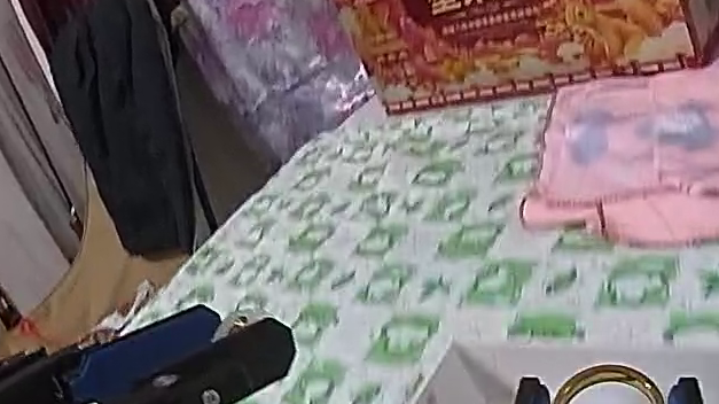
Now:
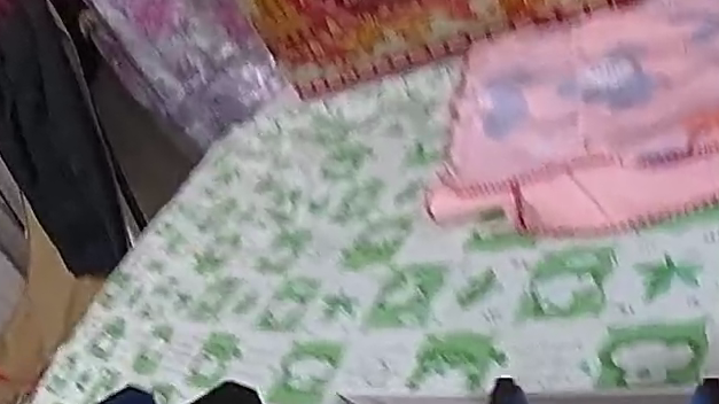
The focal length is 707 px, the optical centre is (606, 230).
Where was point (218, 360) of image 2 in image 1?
[317, 324]
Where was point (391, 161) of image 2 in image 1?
[483, 176]
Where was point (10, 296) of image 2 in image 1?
[51, 266]
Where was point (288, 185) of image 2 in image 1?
[382, 187]
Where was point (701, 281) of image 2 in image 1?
out of view
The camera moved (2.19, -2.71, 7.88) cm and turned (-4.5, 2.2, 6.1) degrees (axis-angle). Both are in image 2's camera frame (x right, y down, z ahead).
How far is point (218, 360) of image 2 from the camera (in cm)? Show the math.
In image 1: (317, 324)
Lens distortion: too large to triangulate
Depth: about 37.7 cm
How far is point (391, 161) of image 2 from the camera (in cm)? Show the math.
In image 1: (483, 176)
Lens distortion: too large to triangulate
Depth: about 47.9 cm
